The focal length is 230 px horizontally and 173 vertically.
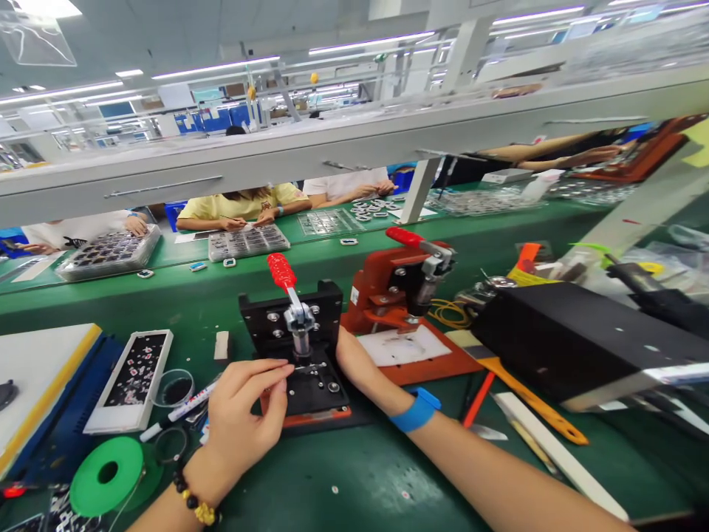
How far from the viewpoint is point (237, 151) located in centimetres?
20.0

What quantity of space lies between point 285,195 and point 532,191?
0.87 metres

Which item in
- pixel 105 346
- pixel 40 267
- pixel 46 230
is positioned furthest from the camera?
pixel 46 230

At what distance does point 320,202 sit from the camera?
4.167 ft

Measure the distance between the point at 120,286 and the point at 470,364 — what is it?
2.816ft

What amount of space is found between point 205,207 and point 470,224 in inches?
40.07

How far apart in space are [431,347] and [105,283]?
89.2cm

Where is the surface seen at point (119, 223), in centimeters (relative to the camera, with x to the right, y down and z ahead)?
(-107.6, -27.8, 77.6)

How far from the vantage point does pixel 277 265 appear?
0.22 m

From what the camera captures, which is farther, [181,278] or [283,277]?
[181,278]

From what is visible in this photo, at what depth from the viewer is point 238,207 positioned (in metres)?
0.92

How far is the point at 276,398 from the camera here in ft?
0.78

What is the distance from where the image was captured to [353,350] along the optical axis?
0.34 meters

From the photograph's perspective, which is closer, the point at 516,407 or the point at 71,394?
the point at 71,394

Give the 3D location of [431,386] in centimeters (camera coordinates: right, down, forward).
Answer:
(10.3, 23.8, 41.9)

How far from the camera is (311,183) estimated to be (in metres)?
1.20

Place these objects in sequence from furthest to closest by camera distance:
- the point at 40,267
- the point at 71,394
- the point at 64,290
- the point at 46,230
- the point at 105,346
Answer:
the point at 46,230, the point at 40,267, the point at 64,290, the point at 105,346, the point at 71,394

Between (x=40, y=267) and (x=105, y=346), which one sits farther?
(x=40, y=267)

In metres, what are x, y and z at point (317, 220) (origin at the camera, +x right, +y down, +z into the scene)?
(-0.143, -0.248, 0.959)

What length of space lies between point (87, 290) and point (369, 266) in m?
0.83

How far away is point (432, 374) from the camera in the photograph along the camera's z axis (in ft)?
1.37

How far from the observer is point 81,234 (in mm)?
681

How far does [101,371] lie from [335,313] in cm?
40.0
